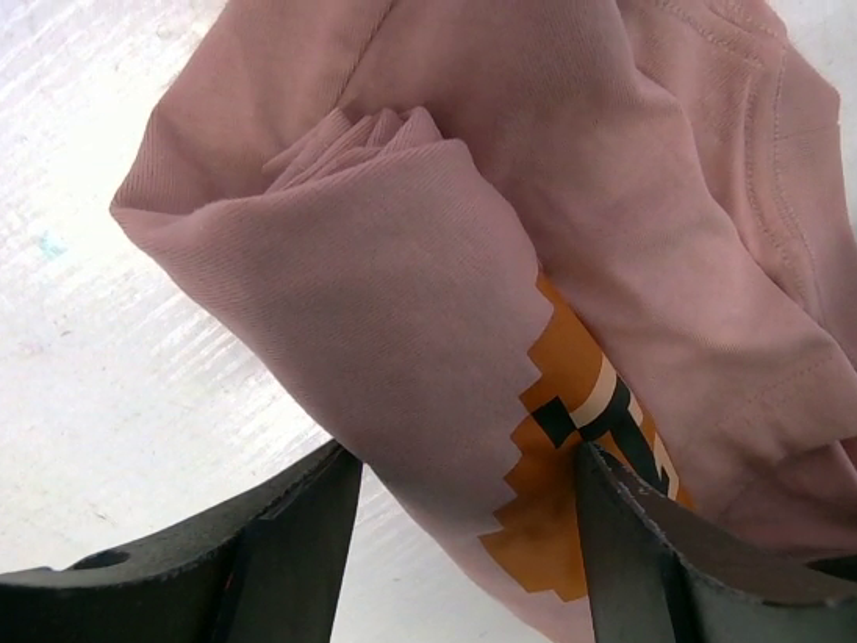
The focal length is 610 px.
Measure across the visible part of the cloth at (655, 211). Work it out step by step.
Physical size ≈ 15.2 cm
Edge pixels: (386, 483), (804, 62)
Size in pixels = sqrt((804 - 386)^2 + (483 - 62)^2) = 593 px
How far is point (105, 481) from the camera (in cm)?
17.7
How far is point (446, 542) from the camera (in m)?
0.157
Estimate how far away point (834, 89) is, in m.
0.164
